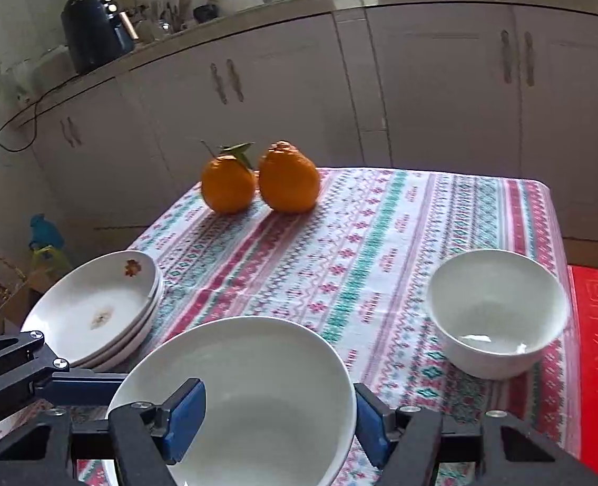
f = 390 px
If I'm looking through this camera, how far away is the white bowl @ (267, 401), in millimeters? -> 160 mm
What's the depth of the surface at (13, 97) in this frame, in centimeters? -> 146.5 cm
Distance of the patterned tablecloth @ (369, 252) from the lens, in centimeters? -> 41.5 cm
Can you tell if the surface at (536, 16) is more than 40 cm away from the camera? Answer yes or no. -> Yes
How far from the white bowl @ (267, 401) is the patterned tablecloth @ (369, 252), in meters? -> 0.277 m
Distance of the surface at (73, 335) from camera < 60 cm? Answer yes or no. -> Yes
